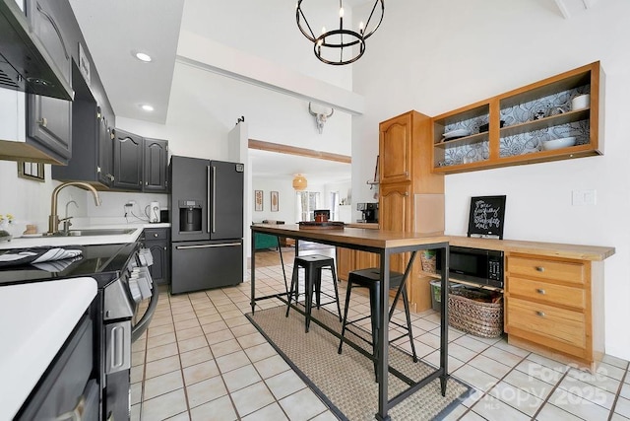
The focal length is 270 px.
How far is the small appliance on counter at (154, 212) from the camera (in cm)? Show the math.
Edges: (154, 201), (154, 222)
Real size ≈ 30.7 cm
Apparent size = 222 - 201 = 21 px
Depth = focal length · real size / apparent size = 270 · 30.7 / 21 = 394.7 cm
